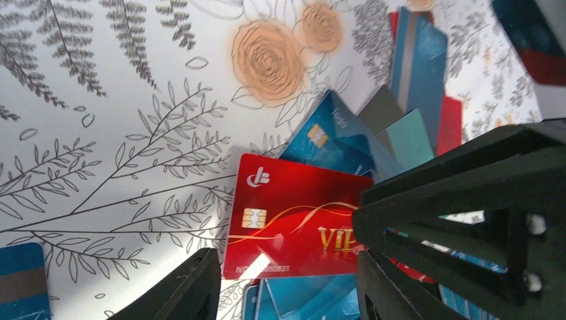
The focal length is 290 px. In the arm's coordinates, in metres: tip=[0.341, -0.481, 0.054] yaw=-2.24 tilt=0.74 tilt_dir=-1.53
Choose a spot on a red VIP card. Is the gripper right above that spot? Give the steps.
Red VIP card: at (292, 240)
Where the gripper would land: (244, 241)
Gap right in the image ≈ 0.024 m
Gap up in the image ≈ -0.004 m
Image right, in the arm's axes = (cos(yaw), sin(yaw)) = (cos(-2.24), sin(-2.24)) = (-0.620, -0.784)
Image up, in the arm's axes = (-sin(yaw), cos(yaw)) = (0.784, -0.620)
Move = gap right * image right + gap up * image up = 0.024 * (-0.620, -0.784) + (-0.004) * (0.784, -0.620) = (-0.018, -0.016) m
Target = tip + move = (0.341, -0.481) + (-0.018, -0.016) = (0.323, -0.497) m
Distance to move = sqrt((-0.018)^2 + (-0.016)^2) = 0.024 m
Lined up (within 0.02 m)? 0.024 >= 0.02, so no
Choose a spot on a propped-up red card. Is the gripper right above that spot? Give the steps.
Propped-up red card: at (450, 113)
Where the gripper would land: (244, 241)
Gap right in the image ≈ 0.174 m
Gap up in the image ≈ 0.070 m
Image right, in the arm's axes = (cos(yaw), sin(yaw)) = (cos(-2.24), sin(-2.24)) = (-0.620, -0.784)
Image up, in the arm's axes = (-sin(yaw), cos(yaw)) = (0.784, -0.620)
Move = gap right * image right + gap up * image up = 0.174 * (-0.620, -0.784) + 0.070 * (0.784, -0.620) = (-0.053, -0.180) m
Target = tip + move = (0.341, -0.481) + (-0.053, -0.180) = (0.288, -0.661) m
Distance to move = sqrt((-0.053)^2 + (-0.180)^2) = 0.188 m
Lined up (within 0.02 m)? 0.188 >= 0.02, so no
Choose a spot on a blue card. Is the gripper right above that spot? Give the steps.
Blue card: at (24, 297)
Where the gripper would land: (244, 241)
Gap right in the image ≈ -0.073 m
Gap up in the image ≈ -0.008 m
Image right, in the arm's axes = (cos(yaw), sin(yaw)) = (cos(-2.24), sin(-2.24)) = (-0.620, -0.784)
Image up, in the arm's axes = (-sin(yaw), cos(yaw)) = (0.784, -0.620)
Move = gap right * image right + gap up * image up = -0.073 * (-0.620, -0.784) + (-0.008) * (0.784, -0.620) = (0.039, 0.062) m
Target = tip + move = (0.341, -0.481) + (0.039, 0.062) = (0.380, -0.419) m
Distance to move = sqrt(0.039^2 + 0.062^2) = 0.073 m
Lined up (within 0.02 m)? 0.073 >= 0.02, so no
